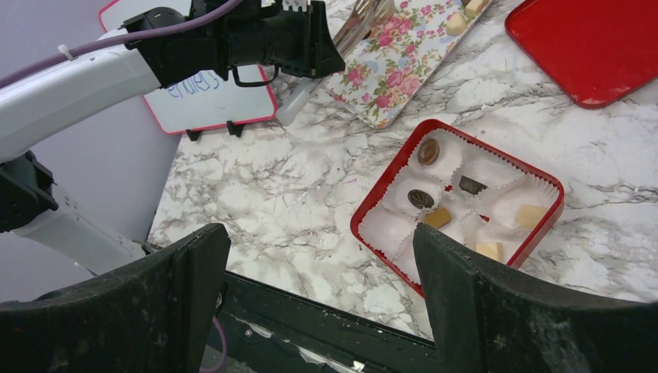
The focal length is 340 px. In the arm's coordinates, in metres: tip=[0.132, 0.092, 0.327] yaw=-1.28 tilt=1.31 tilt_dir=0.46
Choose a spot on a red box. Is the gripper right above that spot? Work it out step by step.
Red box: at (432, 124)
Spot straight below the gripper: (473, 289)
Gap right in the picture ≈ -0.010 m
Gap up in the picture ≈ 0.205 m
Picture right, in the arm's axes = (cos(yaw), sin(yaw)) = (cos(-1.28), sin(-1.28)) = (0.287, -0.958)
Picture up, in the arm's axes = (-sin(yaw), cos(yaw)) = (0.958, 0.287)
Move = gap right × picture right + gap up × picture up = -0.010 × (0.287, -0.958) + 0.205 × (0.958, 0.287) = (0.194, 0.068) m
Goal = tip + move = (0.132, 0.092) + (0.194, 0.068) = (0.326, 0.160) m
Length of the move = √(0.194² + 0.068²) = 0.206 m
Lined up (within 0.02 m)? 0.206 ≥ 0.02, so no
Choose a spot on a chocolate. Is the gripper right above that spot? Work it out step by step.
Chocolate: at (421, 200)
Spot straight below the gripper: (473, 289)
Gap right in the picture ≈ -0.044 m
Gap up in the picture ≈ 0.117 m
Picture right, in the arm's axes = (cos(yaw), sin(yaw)) = (cos(-1.28), sin(-1.28)) = (0.287, -0.958)
Picture up, in the arm's axes = (-sin(yaw), cos(yaw)) = (0.958, 0.287)
Move = gap right × picture right + gap up × picture up = -0.044 × (0.287, -0.958) + 0.117 × (0.958, 0.287) = (0.099, 0.076) m
Goal = tip + move = (0.132, 0.092) + (0.099, 0.076) = (0.231, 0.168) m
Length of the move = √(0.099² + 0.076²) = 0.125 m
Lined up (within 0.02 m)? 0.125 ≥ 0.02, so no
